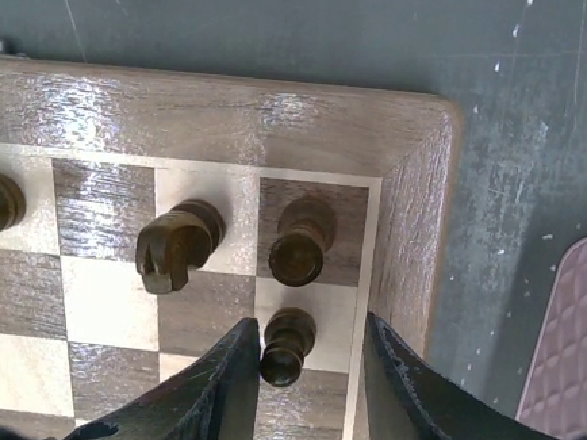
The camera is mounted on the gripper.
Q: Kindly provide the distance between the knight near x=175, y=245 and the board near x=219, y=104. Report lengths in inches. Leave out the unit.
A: 1.7
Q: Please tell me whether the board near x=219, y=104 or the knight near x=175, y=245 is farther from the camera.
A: board
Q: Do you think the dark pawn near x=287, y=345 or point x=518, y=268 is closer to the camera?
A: dark pawn near x=287, y=345
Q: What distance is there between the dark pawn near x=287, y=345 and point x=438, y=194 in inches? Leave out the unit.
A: 2.3
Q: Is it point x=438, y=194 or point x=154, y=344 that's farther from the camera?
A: point x=154, y=344
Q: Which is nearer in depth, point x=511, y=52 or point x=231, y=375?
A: point x=231, y=375
